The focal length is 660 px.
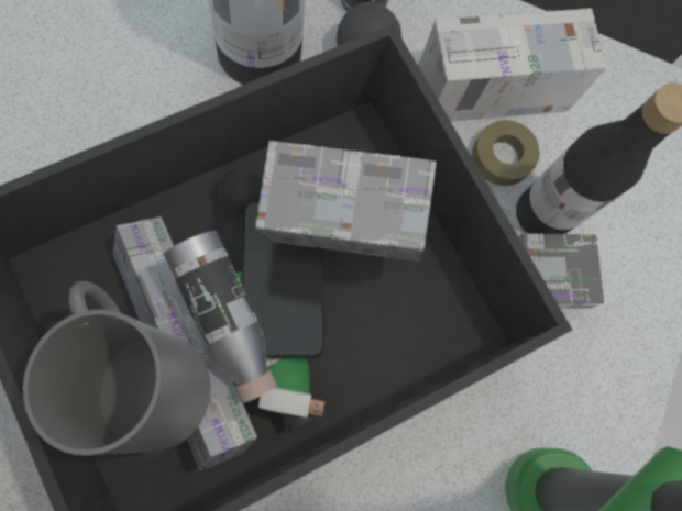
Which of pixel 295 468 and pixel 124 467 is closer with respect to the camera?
pixel 295 468

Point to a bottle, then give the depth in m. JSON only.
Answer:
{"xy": [602, 164], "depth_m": 0.515}

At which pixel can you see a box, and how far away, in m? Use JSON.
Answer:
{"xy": [512, 63], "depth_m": 0.614}

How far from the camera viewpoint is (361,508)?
0.581m

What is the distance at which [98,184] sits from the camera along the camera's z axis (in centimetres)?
56.2

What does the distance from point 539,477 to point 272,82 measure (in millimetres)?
408

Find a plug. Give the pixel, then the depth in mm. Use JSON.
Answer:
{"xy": [292, 402], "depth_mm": 541}

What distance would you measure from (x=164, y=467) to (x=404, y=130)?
0.380 meters

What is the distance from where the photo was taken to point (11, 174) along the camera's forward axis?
24.91 inches

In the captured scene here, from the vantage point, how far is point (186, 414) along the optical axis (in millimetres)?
467

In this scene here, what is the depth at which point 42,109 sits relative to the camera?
65.3cm

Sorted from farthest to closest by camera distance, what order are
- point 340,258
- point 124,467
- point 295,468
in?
point 340,258, point 124,467, point 295,468

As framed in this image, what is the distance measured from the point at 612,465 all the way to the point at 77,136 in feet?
1.974

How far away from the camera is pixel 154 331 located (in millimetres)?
446

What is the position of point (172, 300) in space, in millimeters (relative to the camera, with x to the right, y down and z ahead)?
(-142, 38, 550)

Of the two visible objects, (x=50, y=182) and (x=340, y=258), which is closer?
(x=50, y=182)

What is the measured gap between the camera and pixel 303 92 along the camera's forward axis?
592 millimetres

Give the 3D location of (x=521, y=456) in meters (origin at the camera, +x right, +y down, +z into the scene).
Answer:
(0.165, 0.183, 0.594)

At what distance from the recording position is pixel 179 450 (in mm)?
577

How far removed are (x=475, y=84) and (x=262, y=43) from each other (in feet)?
0.657
